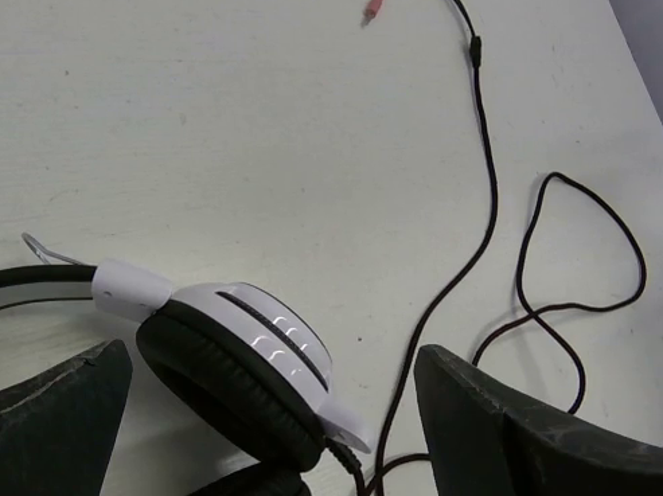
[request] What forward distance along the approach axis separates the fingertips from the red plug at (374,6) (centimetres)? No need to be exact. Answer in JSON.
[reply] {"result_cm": 38}
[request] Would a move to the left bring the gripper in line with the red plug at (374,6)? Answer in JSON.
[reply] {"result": false}
